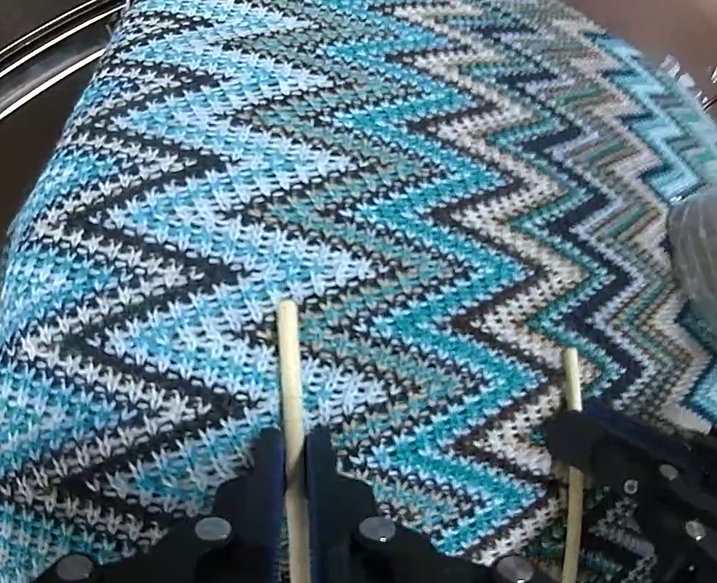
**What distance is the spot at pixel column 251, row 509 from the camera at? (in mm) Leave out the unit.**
82

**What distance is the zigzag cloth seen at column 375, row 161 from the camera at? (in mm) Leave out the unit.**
155

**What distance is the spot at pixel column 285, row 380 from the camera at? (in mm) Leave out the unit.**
121

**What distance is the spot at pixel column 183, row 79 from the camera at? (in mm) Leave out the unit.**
143

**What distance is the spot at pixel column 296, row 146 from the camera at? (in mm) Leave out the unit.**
148

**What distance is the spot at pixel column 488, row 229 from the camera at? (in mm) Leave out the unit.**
162

